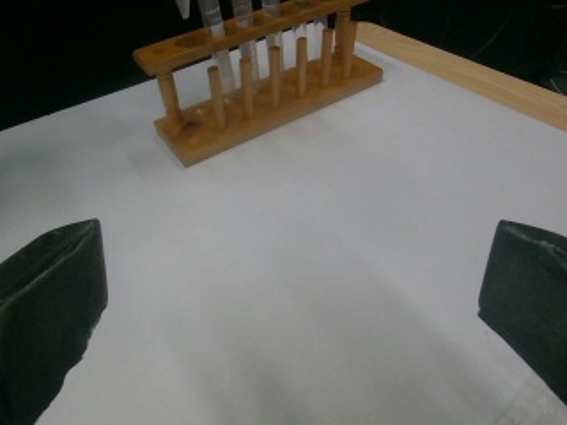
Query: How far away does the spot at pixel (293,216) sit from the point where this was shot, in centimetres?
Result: 29.4 centimetres
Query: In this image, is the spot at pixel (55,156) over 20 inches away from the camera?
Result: No
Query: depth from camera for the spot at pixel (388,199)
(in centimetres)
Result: 30.5 centimetres
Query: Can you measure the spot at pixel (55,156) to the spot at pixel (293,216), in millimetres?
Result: 239 millimetres
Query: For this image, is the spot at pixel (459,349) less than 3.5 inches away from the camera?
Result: No
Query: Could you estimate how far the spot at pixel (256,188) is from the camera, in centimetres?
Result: 31.7 centimetres
